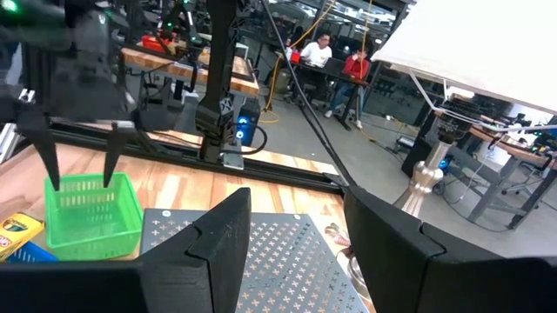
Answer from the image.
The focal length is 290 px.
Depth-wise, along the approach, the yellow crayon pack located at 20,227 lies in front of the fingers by 172 millimetres.
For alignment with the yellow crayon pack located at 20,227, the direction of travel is left.
